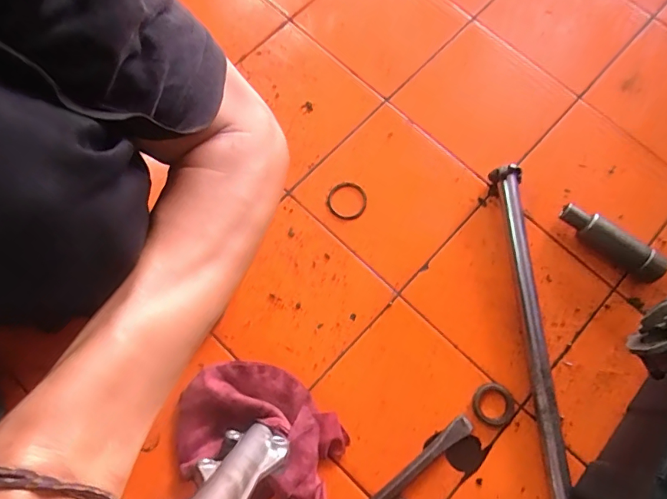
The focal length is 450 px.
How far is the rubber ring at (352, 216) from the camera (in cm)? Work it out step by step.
Opposite edges: (326, 201), (367, 201)
Physical size: about 5.6 cm
Apparent size = 367 - 326 = 41 px
Distance = focal length * physical size / apparent size = 450 * 5.6 / 41 = 61.5 cm
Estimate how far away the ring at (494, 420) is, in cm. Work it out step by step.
Opposite edges: (493, 382), (493, 427)
Physical size: about 5.5 cm
Apparent size = 427 - 382 = 45 px
Distance = focal length * physical size / apparent size = 450 * 5.5 / 45 = 55.0 cm
